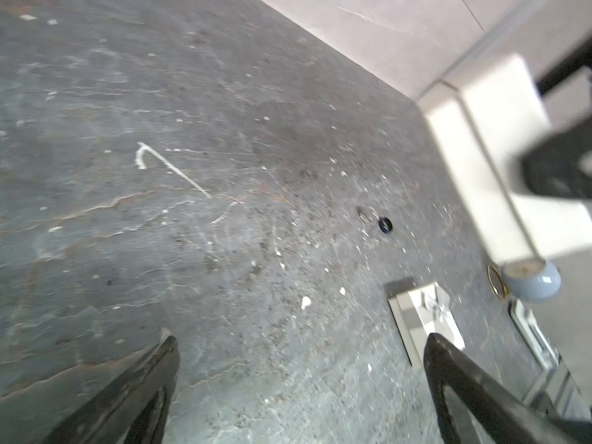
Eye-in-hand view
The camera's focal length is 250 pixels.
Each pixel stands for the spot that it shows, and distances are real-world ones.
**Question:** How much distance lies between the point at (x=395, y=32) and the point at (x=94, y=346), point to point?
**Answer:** ~30.0 inches

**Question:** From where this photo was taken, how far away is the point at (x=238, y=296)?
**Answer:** ~8.0 inches

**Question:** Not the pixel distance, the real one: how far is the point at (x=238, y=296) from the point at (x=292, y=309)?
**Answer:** ~2.0 inches

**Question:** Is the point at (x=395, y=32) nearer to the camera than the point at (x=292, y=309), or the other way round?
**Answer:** the point at (x=292, y=309)

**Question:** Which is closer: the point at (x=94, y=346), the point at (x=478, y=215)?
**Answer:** the point at (x=478, y=215)

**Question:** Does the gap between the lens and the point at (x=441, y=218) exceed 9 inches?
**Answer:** yes

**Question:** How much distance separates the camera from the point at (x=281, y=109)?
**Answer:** ~13.5 inches

